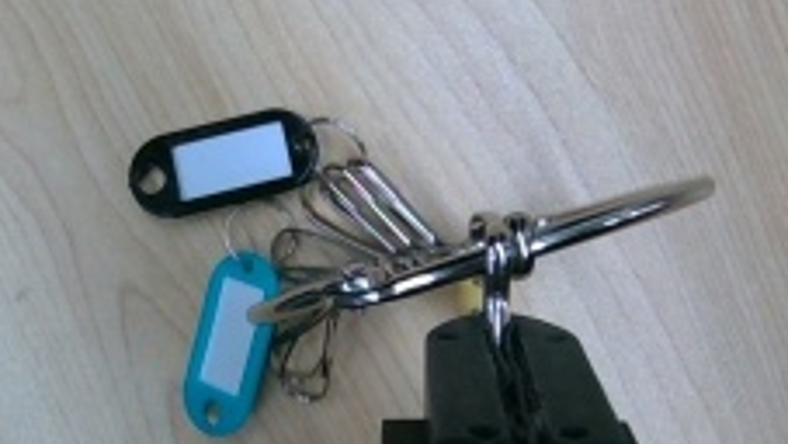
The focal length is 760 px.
Please, the length of the blue tag near x=227, y=352? I need it in centimeters. Return JSON.
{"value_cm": 4.7}
For a two-finger grasp, how wide is the blue tag near x=227, y=352? I need it in centimeters. Return JSON.
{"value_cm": 1.9}
